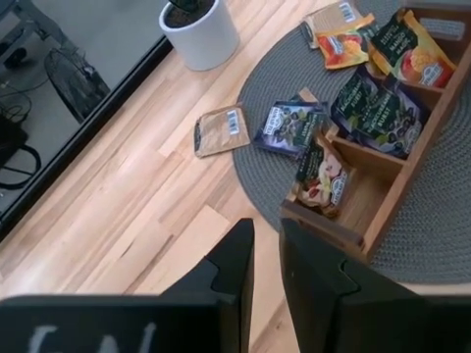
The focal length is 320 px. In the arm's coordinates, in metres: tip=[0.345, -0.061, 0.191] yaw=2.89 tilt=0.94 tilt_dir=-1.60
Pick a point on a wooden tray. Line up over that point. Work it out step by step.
Wooden tray: at (385, 176)
Spot straight below the gripper: (319, 318)
Error right in the picture ~ 0.076 m
Error up in the picture ~ 0.111 m
Picture right, in the arm's axes = (cos(yaw), sin(yaw)) = (cos(2.89), sin(2.89)) = (-0.969, 0.249)
Picture up, in the arm's axes = (-sin(yaw), cos(yaw)) = (-0.249, -0.969)
Move = error right * picture right + error up * picture up = 0.076 * (-0.969, 0.249) + 0.111 * (-0.249, -0.969) = (-0.101, -0.089) m
Target = tip + move = (0.345, -0.061) + (-0.101, -0.089) = (0.244, -0.150) m
Length of the move = sqrt((-0.101)**2 + (-0.089)**2) = 0.135 m
Lined up to begin with (within 0.02 m)? 0.135 >= 0.02, so no
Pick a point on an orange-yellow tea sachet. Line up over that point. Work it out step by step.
Orange-yellow tea sachet: at (408, 55)
Spot straight below the gripper: (319, 318)
Error right in the picture ~ 0.119 m
Error up in the picture ~ 0.219 m
Picture right, in the arm's axes = (cos(yaw), sin(yaw)) = (cos(2.89), sin(2.89)) = (-0.969, 0.249)
Picture up, in the arm's axes = (-sin(yaw), cos(yaw)) = (-0.249, -0.969)
Move = error right * picture right + error up * picture up = 0.119 * (-0.969, 0.249) + 0.219 * (-0.249, -0.969) = (-0.170, -0.183) m
Target = tip + move = (0.345, -0.061) + (-0.170, -0.183) = (0.175, -0.244) m
Length of the move = sqrt((-0.170)**2 + (-0.183)**2) = 0.250 m
Lined up to begin with (within 0.02 m)? 0.250 >= 0.02, so no
